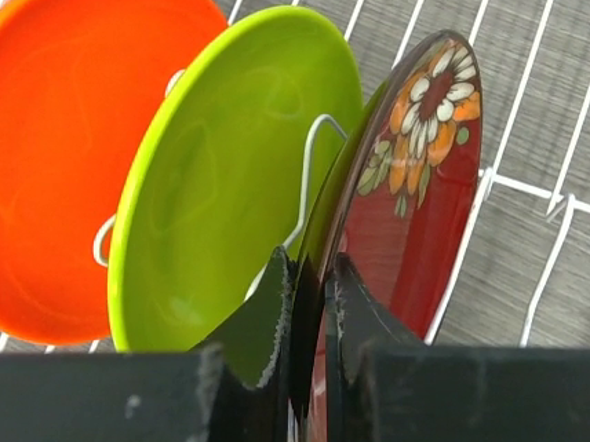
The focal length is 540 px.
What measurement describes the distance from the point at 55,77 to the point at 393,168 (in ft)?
0.39

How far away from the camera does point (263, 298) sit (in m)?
0.11

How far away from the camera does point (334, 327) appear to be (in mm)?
93

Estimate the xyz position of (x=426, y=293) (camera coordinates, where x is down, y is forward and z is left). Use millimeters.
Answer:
(31, 227, -56)

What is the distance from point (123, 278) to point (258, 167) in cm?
6.3

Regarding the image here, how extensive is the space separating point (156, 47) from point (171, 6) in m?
0.02

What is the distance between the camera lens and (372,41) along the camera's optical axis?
28.1 centimetres

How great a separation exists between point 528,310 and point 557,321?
0.046 feet

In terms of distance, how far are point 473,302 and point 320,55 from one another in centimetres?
14.1

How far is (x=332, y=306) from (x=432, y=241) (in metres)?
0.13

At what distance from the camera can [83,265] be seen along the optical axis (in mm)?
213

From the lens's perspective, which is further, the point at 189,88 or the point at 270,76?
the point at 270,76

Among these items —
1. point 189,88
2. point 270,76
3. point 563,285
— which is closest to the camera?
point 189,88

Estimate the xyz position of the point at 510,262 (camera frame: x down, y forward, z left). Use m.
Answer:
(0.020, 0.255, -0.104)

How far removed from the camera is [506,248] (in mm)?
256

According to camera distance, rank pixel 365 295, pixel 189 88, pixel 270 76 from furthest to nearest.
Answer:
pixel 270 76 > pixel 189 88 > pixel 365 295

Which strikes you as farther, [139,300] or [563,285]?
[563,285]

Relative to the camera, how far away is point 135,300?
146 millimetres

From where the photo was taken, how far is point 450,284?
254 millimetres

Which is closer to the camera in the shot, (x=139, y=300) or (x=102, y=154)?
(x=139, y=300)

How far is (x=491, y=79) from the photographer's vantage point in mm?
267

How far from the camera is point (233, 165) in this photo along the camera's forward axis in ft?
0.56

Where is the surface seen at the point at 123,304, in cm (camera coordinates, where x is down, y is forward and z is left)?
(2.1, 14.0, 4.3)
